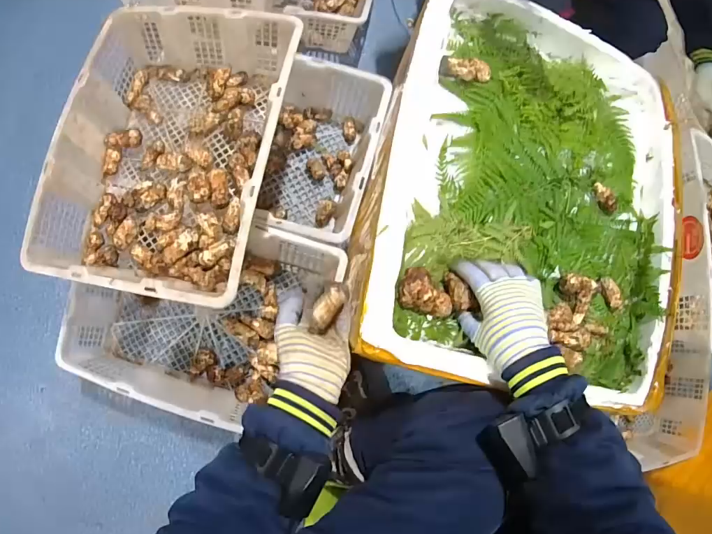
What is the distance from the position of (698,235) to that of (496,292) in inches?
24.79

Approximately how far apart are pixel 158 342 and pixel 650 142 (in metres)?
1.033

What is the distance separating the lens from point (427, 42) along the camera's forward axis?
0.527 metres

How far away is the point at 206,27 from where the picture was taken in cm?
63.3

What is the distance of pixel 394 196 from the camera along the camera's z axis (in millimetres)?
477

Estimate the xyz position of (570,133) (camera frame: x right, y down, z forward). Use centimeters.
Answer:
(33.2, -21.3, 58.5)

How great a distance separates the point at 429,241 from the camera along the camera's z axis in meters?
0.533

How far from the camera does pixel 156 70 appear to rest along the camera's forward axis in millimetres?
721

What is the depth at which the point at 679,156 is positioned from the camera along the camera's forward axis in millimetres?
562

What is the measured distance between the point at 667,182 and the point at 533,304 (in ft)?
1.254

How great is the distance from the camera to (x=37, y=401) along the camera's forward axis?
76.7 centimetres

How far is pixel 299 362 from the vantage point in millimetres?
449

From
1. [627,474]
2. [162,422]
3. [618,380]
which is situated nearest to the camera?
[627,474]

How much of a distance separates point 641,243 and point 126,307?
3.262 ft

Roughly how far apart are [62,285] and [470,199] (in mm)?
894

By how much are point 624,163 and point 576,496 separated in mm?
528

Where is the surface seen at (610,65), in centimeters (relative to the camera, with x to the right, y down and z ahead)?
(45.3, -37.0, 60.5)

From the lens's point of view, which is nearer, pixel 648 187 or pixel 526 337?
pixel 526 337

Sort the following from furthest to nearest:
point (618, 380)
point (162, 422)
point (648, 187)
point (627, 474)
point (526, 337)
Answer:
point (162, 422) → point (648, 187) → point (618, 380) → point (526, 337) → point (627, 474)

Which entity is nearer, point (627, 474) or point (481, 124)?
point (627, 474)

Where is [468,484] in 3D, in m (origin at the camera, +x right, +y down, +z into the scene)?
(0.120, 0.226, 0.396)

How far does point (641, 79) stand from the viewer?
60.9cm

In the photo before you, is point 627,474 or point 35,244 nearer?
point 627,474
